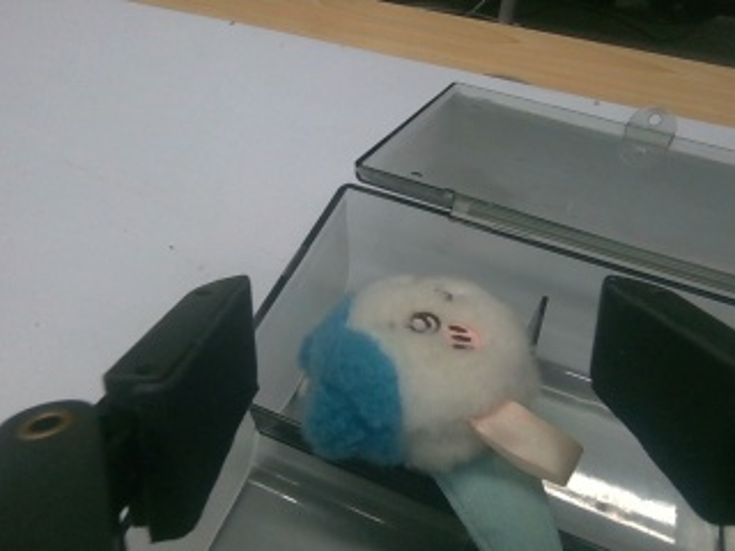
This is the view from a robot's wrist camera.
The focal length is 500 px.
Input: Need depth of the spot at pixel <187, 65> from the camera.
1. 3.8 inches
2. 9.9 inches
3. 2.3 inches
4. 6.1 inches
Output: 2. 9.9 inches
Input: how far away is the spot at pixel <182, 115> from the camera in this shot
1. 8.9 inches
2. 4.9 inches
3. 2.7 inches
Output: 1. 8.9 inches
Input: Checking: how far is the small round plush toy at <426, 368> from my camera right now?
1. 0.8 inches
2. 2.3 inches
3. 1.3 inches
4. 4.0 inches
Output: 4. 4.0 inches
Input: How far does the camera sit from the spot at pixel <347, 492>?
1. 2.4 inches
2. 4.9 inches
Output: 2. 4.9 inches
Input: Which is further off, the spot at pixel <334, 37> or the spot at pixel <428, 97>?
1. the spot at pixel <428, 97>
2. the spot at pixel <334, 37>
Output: 2. the spot at pixel <334, 37>
